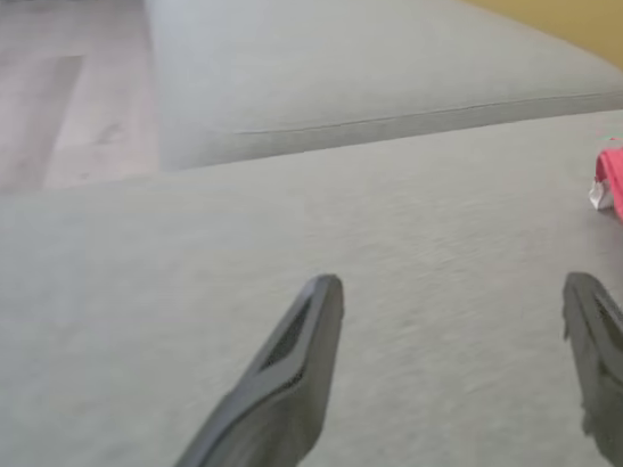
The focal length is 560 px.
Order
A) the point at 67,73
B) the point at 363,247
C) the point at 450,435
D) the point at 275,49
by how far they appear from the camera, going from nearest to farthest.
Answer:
the point at 450,435 < the point at 363,247 < the point at 275,49 < the point at 67,73

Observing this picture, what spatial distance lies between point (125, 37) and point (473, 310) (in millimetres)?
2453

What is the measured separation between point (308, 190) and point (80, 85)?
1712 millimetres

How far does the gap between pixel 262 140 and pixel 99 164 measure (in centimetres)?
87.9

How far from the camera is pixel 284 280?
238 mm

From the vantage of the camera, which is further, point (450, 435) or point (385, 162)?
point (385, 162)

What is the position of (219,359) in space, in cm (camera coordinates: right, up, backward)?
(-3.0, -4.3, -20.2)

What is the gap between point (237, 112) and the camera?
1.851ft

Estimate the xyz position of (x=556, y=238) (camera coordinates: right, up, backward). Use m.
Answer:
(0.112, -0.002, -0.241)

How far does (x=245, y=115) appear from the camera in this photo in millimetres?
559

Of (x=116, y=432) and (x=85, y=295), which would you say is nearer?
(x=116, y=432)

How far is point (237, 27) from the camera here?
786mm

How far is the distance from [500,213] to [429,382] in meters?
0.119

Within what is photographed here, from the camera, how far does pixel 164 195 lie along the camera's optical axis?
33.2 centimetres

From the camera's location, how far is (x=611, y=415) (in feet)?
0.240

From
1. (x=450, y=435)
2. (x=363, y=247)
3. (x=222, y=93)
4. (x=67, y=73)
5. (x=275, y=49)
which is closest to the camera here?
(x=450, y=435)

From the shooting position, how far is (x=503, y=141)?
0.355m

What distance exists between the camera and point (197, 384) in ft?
0.637

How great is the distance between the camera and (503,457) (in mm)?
153

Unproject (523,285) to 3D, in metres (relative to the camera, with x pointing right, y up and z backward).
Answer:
(0.085, -0.021, -0.216)

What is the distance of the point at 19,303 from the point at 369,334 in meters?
0.140

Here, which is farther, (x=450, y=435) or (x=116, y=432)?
(x=116, y=432)

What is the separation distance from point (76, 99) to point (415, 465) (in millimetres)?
1758
